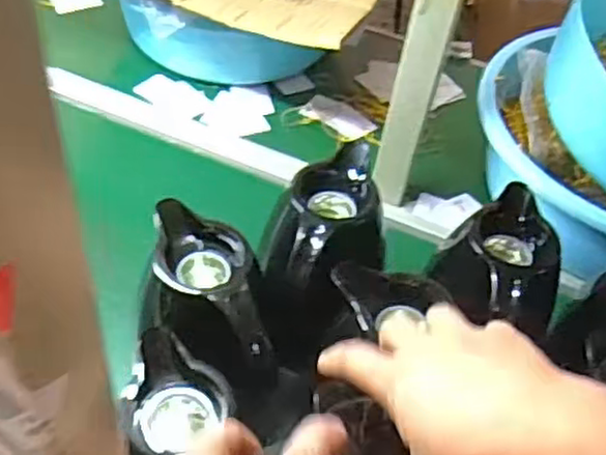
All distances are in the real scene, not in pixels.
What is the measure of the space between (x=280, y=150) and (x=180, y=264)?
40.6 centimetres

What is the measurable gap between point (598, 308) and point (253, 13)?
0.493 metres

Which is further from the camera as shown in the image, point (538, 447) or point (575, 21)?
point (575, 21)

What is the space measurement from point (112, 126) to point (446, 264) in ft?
1.669

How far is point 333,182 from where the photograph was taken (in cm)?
66.5

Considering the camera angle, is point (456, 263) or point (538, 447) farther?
point (456, 263)

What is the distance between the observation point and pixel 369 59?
3.570 feet

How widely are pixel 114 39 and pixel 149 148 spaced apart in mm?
261

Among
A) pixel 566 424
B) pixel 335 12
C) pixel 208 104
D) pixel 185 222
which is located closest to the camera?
pixel 566 424

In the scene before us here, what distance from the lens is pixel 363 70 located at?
1087 millimetres

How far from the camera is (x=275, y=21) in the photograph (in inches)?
33.43

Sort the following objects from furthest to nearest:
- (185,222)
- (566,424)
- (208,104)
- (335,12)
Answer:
(208,104) > (335,12) > (185,222) > (566,424)

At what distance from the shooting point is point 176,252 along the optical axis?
0.593m

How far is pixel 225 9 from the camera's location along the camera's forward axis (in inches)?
33.32

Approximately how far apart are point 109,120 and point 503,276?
1.904ft

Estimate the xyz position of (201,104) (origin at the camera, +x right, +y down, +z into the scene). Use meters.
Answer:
(-0.140, -0.169, 0.999)

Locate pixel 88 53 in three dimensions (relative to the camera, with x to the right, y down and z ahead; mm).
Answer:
(-317, -257, 1067)

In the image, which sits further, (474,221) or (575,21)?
(575,21)

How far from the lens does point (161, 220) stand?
1.927ft

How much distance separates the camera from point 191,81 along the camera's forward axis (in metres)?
1.024

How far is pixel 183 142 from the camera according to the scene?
951 millimetres

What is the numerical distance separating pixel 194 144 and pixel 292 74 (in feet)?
0.681

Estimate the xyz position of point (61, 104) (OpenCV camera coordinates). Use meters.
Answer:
(-0.312, -0.159, 0.929)
